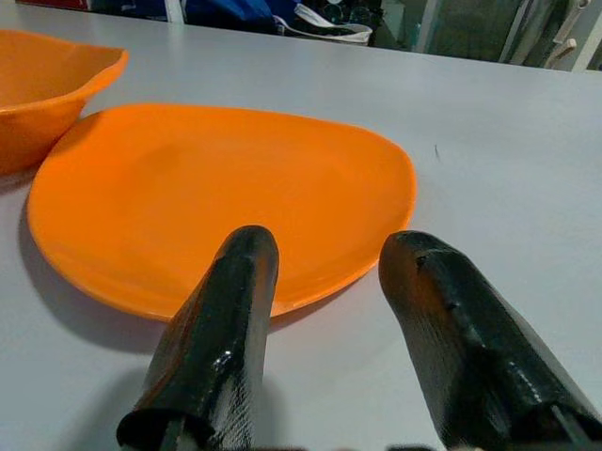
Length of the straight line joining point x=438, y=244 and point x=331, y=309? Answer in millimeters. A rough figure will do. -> 83
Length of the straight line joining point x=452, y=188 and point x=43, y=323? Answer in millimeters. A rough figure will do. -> 238
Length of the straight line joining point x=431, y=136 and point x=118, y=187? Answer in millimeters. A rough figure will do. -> 255
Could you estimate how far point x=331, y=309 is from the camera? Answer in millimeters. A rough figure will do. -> 160
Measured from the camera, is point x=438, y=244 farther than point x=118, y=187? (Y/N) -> N
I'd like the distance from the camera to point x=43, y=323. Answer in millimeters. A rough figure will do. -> 144
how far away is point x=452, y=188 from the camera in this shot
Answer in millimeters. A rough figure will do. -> 257
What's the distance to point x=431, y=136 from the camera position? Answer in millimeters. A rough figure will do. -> 335
